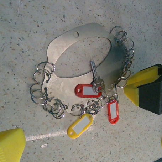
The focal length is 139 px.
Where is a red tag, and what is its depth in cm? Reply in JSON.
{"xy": [86, 91], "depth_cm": 22.1}
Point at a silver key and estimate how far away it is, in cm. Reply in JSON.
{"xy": [98, 83], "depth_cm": 23.4}
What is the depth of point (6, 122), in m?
0.173
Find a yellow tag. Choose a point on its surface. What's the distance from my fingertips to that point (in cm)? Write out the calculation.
Where the fingertips would meet: pixel (92, 136), depth ≈ 9.3 cm
Yellow tag: pixel (80, 125), depth ≈ 22.8 cm
Ahead = object depth − fingertip depth = 22.8 − 9.3 = 13.5 cm
Right of the fingertips ≈ -1.8 cm
Down from the fingertips ≈ 3.2 cm
Straight-line distance = √(ahead² + right² + down²) = √(13.5² + (-1.8)² + 3.2²) = 14.0 cm
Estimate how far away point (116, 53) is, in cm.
25.7
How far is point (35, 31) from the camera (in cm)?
18.1
